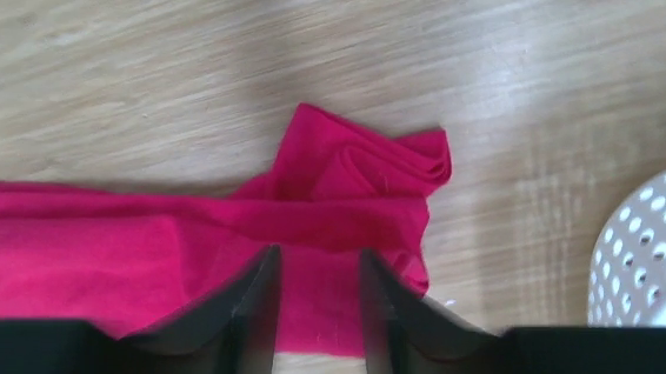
Q1. The cloth near (106, 258) is to the right of the end effector, true?
A1. No

Q2. How far ahead of the fingertips is the cloth near (106, 258), measured along the gripper's pointing direction in cm? Digits only.
A2. 4

